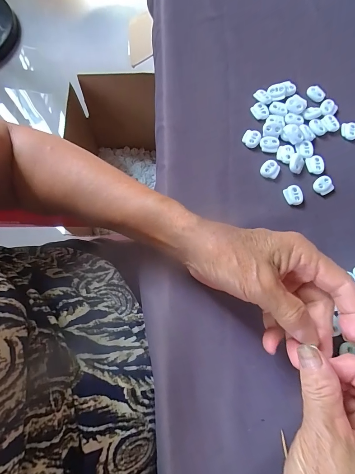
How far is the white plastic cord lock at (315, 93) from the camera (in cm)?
33.3
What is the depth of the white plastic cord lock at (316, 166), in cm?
30.3
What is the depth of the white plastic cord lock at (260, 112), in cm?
32.2
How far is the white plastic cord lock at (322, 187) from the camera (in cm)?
29.5
